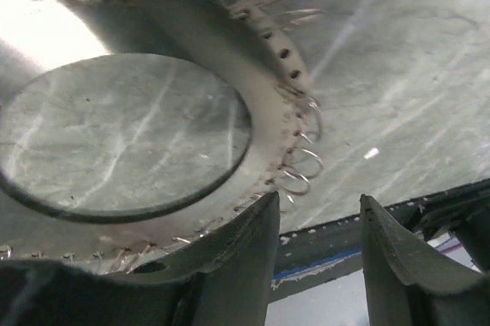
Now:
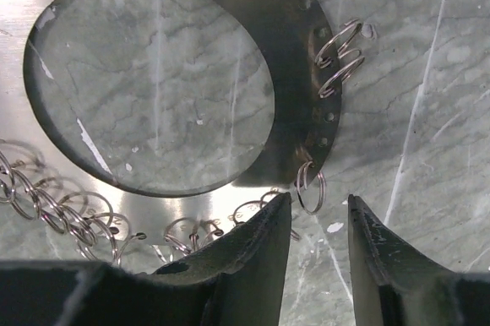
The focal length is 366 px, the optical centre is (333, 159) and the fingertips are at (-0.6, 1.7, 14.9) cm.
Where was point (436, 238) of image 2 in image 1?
[342, 114]
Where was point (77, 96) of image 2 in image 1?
out of view
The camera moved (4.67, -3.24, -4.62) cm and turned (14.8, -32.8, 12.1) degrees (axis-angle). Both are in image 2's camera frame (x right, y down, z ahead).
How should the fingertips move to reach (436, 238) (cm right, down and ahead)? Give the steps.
Same point in image 1: (342, 114)
Lens distortion: small
With the camera's turn undone = (342, 114) rotated by (-14.8, 32.8, -12.1) degrees = (580, 185)
Shift in x = 580 - 436 = 144 px
Pixels from centre = 580 - 333 = 247 px
Depth = (focal length * move right - pixels from centre * move ahead) / shift = (366 * 4.67 - 247 * (-4.62)) / 144 = (1709.22 - (-1141.14)) / 144 = 2850.36 / 144 = 19.8 cm
Right of the camera = (x - centre x) * depth / focal length = (436 - 333) * 19.8 / 366 = 5.6 cm
Down from the camera = (y - centre y) * depth / focal length = (238 - 159) * 19.8 / 366 = 4.3 cm
From the fingertips = (right, down, depth) - fingertips = (5.6, 4.3, 19.8) - (-0.6, 1.7, 14.9) = (6.2, 2.6, 4.9) cm
Would closing now pinch that exact spot? no
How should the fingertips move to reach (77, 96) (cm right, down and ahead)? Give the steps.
Same point in image 1: out of view, so can't triangulate
Depth by eye ≈ 13.4 cm
Right of the camera = (x - centre x) * depth / focal length = (77 - 333) * 13.4 / 366 = -9.4 cm
Down from the camera = (y - centre y) * depth / focal length = (96 - 159) * 13.4 / 366 = -2.3 cm
From the fingertips = (right, down, depth) - fingertips = (-9.4, -2.3, 13.4) - (-0.6, 1.7, 14.9) = (-8.8, -4.0, -1.5) cm
Would closing now pinch that exact spot? no
